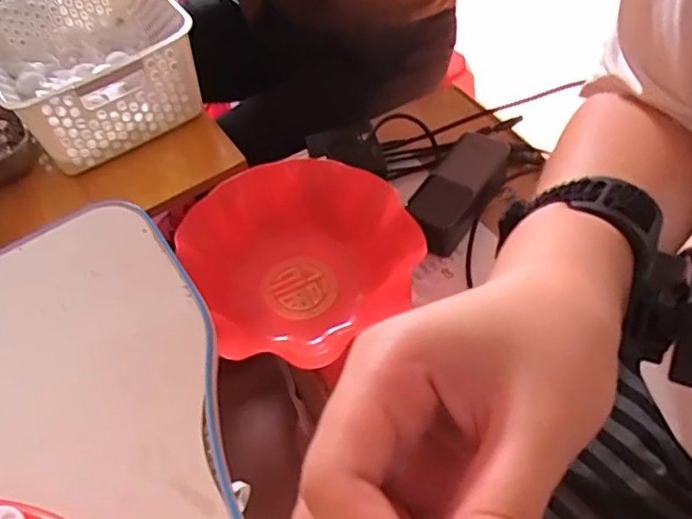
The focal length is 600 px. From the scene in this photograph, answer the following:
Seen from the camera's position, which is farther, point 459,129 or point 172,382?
point 459,129

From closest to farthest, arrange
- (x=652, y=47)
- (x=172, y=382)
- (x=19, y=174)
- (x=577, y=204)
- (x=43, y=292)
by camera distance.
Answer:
(x=577, y=204), (x=652, y=47), (x=172, y=382), (x=43, y=292), (x=19, y=174)

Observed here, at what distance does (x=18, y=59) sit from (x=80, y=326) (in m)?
0.573

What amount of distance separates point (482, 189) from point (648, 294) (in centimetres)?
38.6

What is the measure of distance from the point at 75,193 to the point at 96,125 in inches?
3.24

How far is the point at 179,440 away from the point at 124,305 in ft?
0.338

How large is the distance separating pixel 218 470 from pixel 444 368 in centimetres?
19.3

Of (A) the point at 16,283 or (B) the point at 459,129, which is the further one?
(B) the point at 459,129

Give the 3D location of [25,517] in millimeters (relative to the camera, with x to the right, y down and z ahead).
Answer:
(-143, 116, 259)

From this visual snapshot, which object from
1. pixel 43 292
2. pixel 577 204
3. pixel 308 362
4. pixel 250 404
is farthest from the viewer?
pixel 250 404

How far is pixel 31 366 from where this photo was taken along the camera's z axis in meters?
0.353

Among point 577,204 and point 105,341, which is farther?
point 105,341

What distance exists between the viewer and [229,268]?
0.594 meters

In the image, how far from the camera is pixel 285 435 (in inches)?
40.71

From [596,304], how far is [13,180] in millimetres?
651

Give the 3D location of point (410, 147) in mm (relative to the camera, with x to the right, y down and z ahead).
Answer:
(74, -129, 700)

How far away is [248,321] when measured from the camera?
1.860 feet

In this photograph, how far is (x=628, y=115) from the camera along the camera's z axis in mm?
318

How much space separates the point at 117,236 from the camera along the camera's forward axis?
40.6cm

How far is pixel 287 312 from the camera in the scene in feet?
1.933

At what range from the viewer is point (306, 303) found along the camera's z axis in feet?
1.948

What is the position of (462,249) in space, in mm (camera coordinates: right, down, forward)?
(116, -10, 616)

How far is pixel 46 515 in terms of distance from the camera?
0.862 feet
